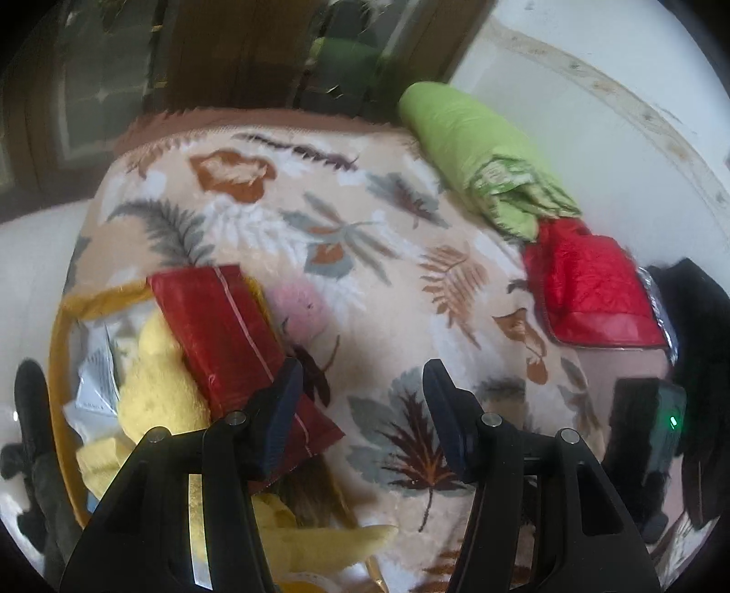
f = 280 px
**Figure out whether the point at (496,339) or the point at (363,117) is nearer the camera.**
point at (496,339)

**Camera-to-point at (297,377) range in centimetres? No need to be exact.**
11

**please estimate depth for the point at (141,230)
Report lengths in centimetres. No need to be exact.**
24

